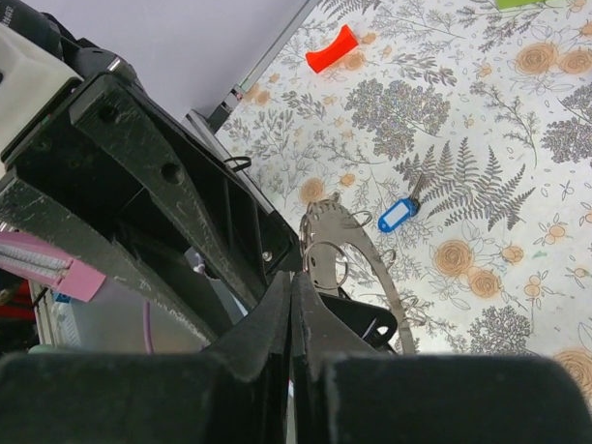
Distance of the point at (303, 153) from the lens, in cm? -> 61 cm
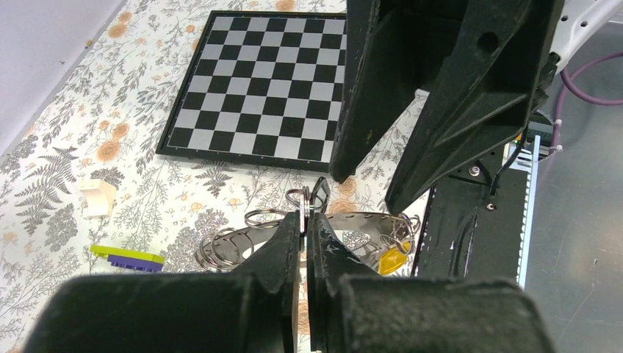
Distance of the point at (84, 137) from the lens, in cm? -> 55 cm
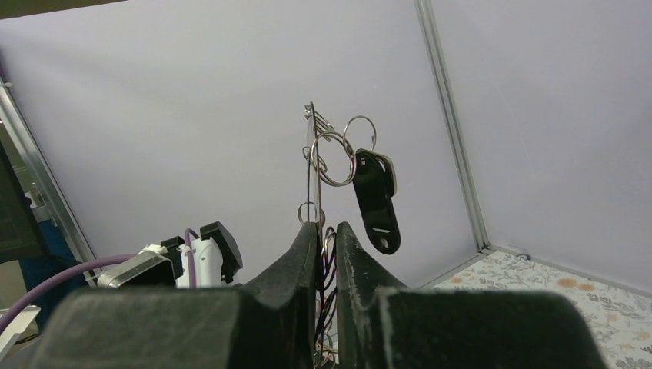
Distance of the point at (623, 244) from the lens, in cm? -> 70 cm
